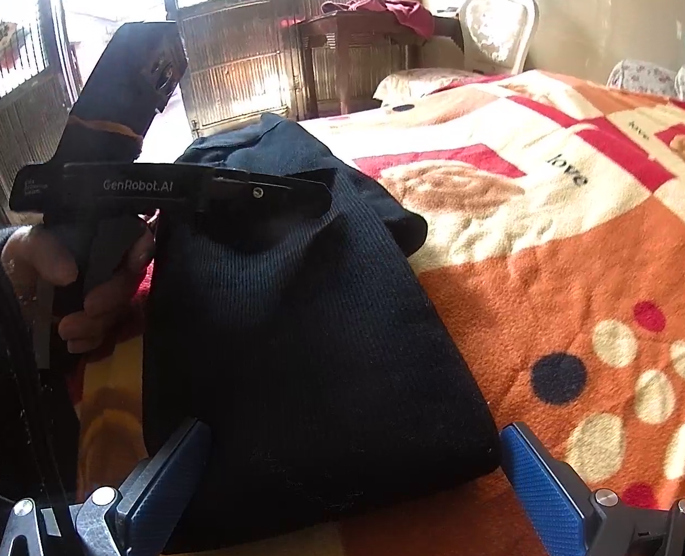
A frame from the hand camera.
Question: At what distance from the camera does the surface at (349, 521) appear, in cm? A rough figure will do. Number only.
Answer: 9

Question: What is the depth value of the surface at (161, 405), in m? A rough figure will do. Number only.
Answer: 0.11

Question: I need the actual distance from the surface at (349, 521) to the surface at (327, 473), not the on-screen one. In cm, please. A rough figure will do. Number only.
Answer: 3

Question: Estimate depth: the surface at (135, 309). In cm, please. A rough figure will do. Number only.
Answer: 19

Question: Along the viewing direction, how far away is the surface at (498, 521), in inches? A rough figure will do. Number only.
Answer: 3

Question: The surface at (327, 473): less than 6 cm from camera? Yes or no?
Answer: no

